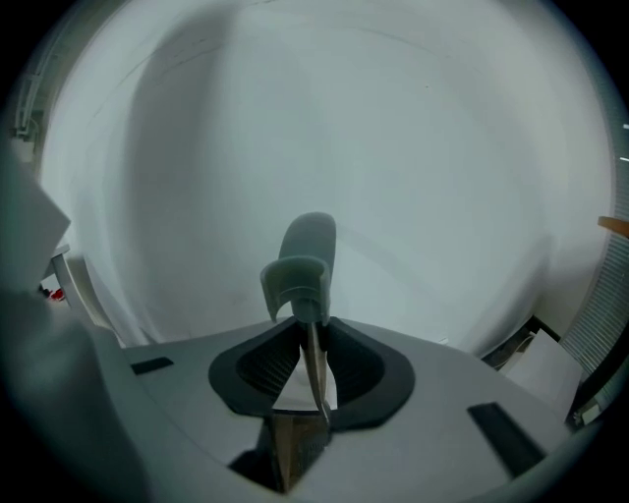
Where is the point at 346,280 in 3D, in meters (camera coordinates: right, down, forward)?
(0.039, 0.041, 0.183)

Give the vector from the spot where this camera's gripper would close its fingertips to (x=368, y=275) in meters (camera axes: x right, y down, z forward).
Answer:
(0.074, -0.018, 0.075)

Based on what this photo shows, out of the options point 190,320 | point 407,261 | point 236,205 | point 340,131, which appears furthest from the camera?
point 190,320

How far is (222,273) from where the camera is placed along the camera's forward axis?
0.584ft

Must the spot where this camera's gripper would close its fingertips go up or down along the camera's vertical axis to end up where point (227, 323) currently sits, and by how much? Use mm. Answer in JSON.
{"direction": "down", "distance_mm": 73}

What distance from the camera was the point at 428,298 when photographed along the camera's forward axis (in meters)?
0.199

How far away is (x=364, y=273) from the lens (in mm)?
181

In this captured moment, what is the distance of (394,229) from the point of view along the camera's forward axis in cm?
16.1

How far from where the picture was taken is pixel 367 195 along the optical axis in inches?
5.85

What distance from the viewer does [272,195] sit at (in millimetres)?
148

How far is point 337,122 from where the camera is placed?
0.122m

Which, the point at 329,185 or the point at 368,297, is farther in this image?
the point at 368,297

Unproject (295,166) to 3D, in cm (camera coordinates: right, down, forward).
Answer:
(-2.1, -8.2, 13.8)

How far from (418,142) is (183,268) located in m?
0.348

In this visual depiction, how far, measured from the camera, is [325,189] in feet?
0.480

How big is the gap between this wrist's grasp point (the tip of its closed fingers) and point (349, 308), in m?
0.113

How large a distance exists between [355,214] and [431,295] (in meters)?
0.188

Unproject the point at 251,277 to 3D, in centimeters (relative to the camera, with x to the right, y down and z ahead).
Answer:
(-8.3, 3.8, 18.0)

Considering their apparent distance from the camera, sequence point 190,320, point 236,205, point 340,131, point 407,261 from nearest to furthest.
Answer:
point 340,131 < point 236,205 < point 407,261 < point 190,320

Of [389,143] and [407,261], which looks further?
[407,261]

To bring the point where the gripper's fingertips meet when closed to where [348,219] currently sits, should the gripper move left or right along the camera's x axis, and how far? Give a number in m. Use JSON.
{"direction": "right", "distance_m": 0.042}

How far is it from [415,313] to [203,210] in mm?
342

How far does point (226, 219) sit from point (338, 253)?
0.136 metres

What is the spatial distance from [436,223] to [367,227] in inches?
3.87

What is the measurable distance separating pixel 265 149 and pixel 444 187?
0.698 feet

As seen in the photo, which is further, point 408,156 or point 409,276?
point 409,276

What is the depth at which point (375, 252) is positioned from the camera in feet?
0.562
